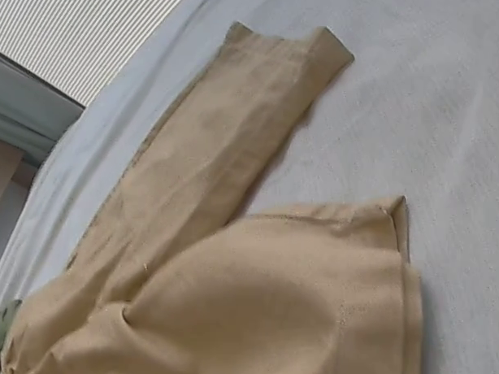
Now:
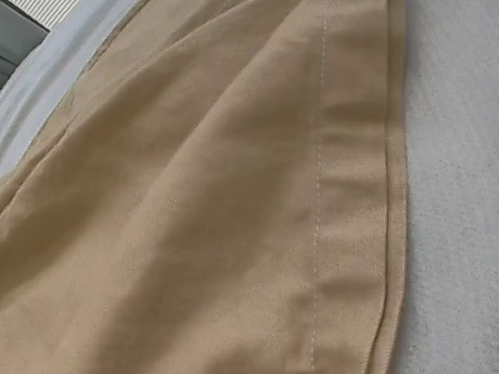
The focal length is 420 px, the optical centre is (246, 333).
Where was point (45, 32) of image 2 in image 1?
[79, 109]
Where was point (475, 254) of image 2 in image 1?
out of view
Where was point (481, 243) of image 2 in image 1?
out of view
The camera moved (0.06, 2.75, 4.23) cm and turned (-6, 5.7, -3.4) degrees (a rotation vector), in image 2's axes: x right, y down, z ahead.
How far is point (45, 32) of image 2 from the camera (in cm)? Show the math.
Same point in image 1: (79, 109)
Lens distortion: too large to triangulate
Estimated depth ≈ 105.2 cm
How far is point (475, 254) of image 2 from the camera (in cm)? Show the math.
Same point in image 1: out of view, so can't triangulate
Estimated depth ≈ 8.6 cm
